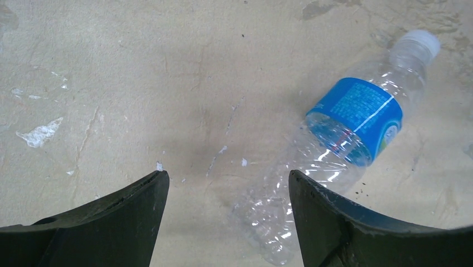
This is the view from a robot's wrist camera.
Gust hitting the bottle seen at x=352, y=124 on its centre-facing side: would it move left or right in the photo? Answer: right
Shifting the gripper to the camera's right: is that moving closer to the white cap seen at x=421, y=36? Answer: yes
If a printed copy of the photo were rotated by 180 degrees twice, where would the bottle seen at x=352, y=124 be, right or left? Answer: right
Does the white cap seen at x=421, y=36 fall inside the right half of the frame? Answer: yes
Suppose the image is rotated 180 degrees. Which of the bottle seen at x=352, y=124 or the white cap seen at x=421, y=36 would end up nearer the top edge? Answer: the bottle
